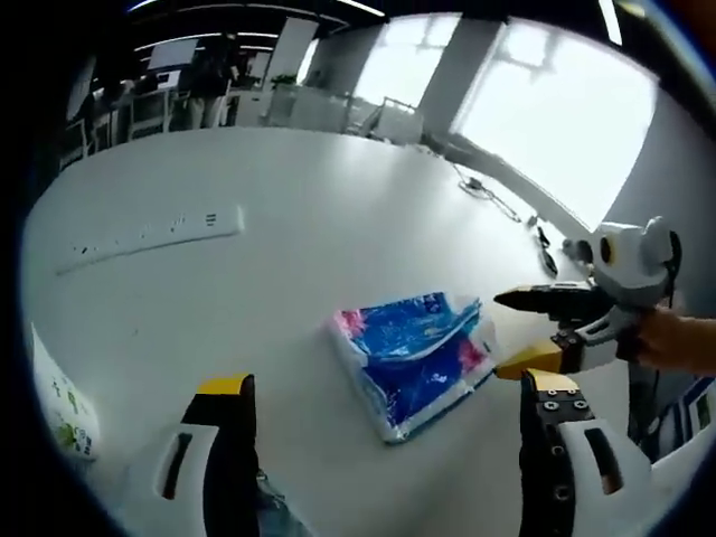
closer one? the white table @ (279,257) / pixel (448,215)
the white table @ (279,257)
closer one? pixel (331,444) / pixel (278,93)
pixel (331,444)
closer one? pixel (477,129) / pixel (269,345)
pixel (269,345)
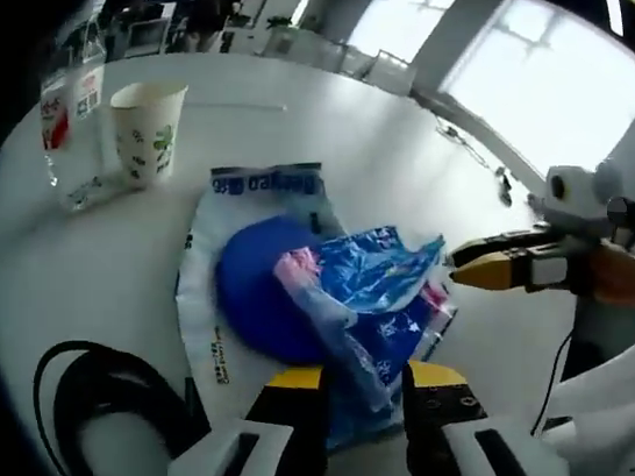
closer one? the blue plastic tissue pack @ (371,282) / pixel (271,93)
the blue plastic tissue pack @ (371,282)
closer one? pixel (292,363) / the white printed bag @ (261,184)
pixel (292,363)
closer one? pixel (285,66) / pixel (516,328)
pixel (516,328)
